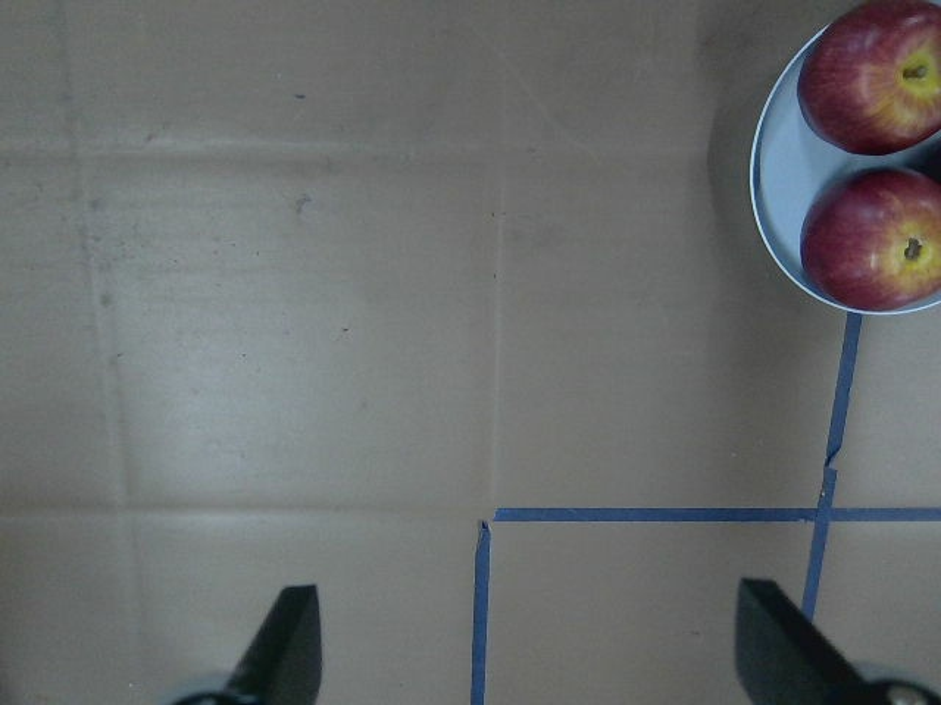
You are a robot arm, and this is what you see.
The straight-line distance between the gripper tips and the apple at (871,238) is 31 cm.
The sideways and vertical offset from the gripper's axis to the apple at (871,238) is 20 cm right and 10 cm up.
